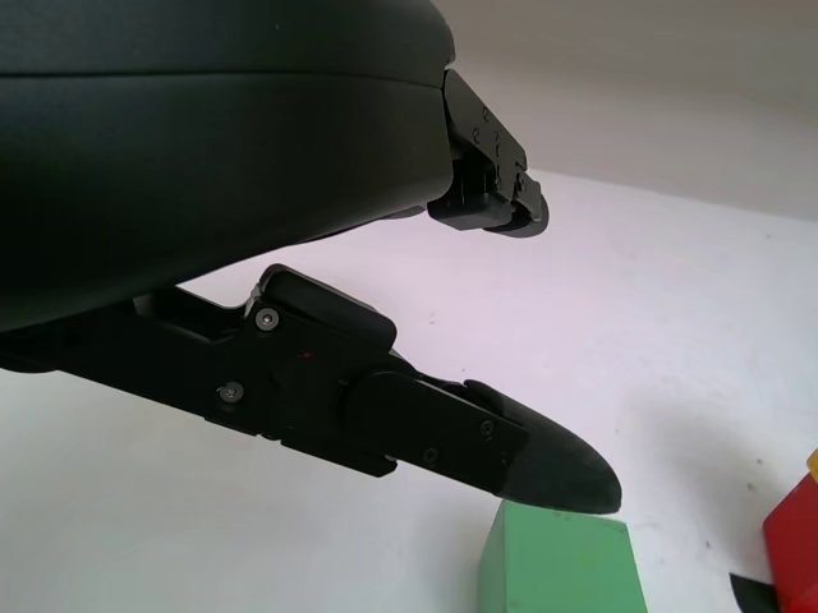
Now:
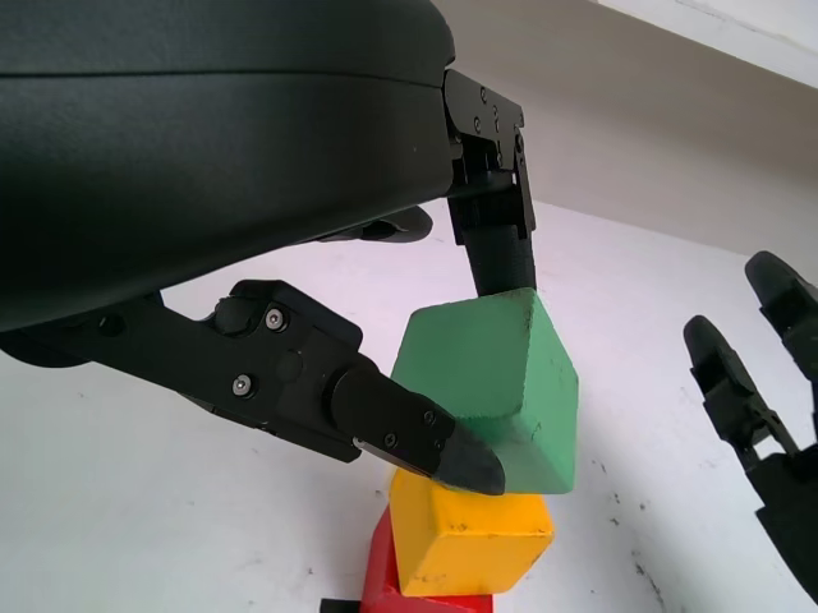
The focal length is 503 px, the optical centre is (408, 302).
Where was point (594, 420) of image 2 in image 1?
out of view
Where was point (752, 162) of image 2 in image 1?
out of view
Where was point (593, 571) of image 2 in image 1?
out of view
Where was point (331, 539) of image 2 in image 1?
[719, 520]
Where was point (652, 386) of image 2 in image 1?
out of view
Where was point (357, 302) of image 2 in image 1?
[669, 313]
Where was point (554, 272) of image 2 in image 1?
out of view
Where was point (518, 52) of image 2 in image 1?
out of view
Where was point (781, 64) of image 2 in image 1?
out of view
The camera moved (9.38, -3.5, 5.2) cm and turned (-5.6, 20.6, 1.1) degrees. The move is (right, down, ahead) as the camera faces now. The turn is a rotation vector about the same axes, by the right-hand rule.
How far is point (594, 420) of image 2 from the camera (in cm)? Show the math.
Match in image 1: out of view, so can't triangulate
Estimated depth ≈ 36.1 cm
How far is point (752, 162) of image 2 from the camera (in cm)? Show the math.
Match in image 1: out of view, so can't triangulate
Estimated depth ≈ 61.8 cm
